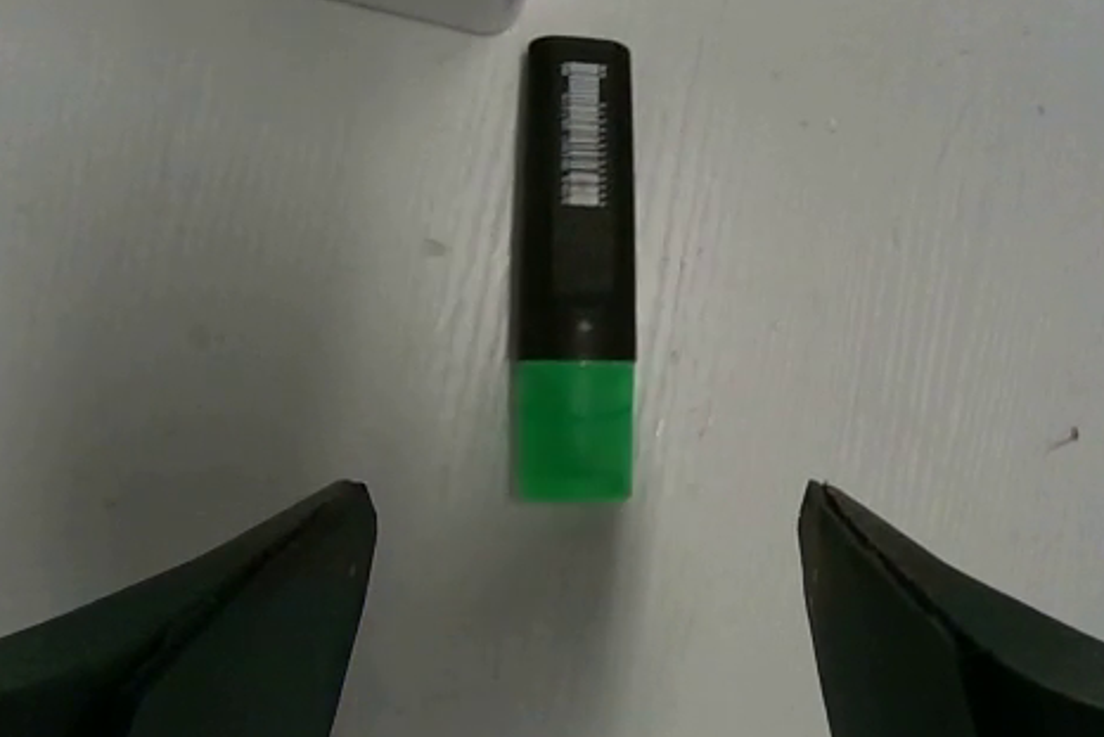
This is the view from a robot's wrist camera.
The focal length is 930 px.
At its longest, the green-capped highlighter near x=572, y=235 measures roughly 10.4 centimetres.
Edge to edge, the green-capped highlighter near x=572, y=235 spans 2.7 centimetres.
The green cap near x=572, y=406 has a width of 2.6 centimetres.
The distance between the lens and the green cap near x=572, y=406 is 20.7 centimetres.
